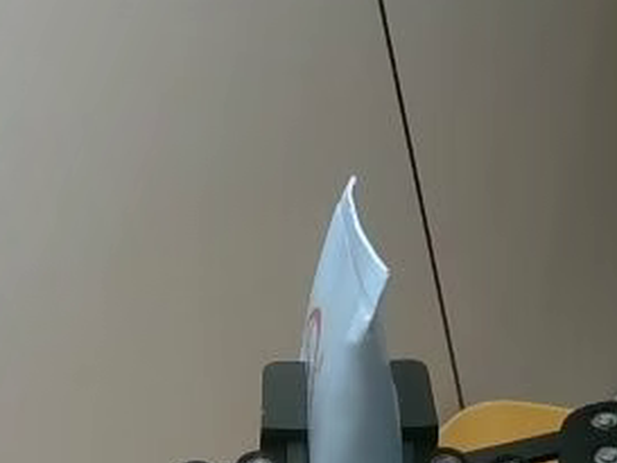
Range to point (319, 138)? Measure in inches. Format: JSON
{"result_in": 19.6}

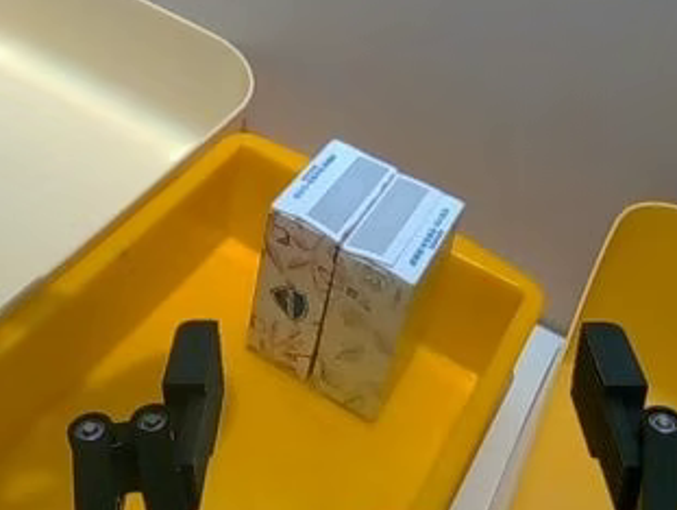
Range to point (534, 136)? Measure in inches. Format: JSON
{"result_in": 16.9}

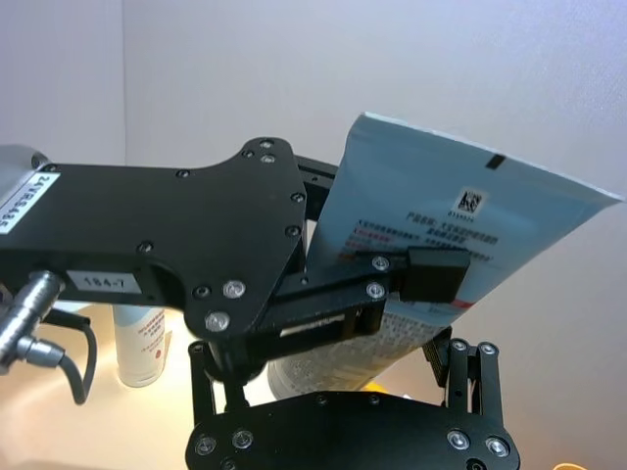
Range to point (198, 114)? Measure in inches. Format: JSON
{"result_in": 22.5}

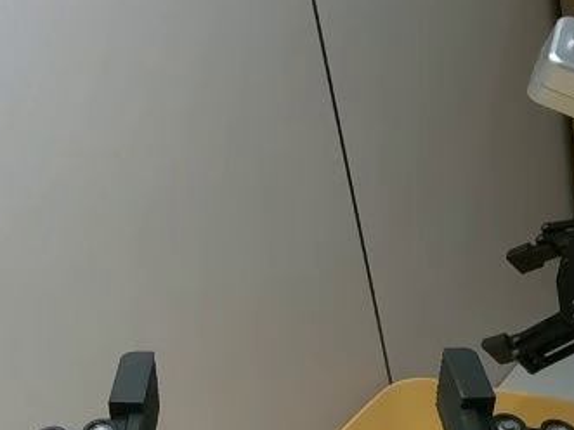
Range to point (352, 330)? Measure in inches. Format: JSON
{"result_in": 22.6}

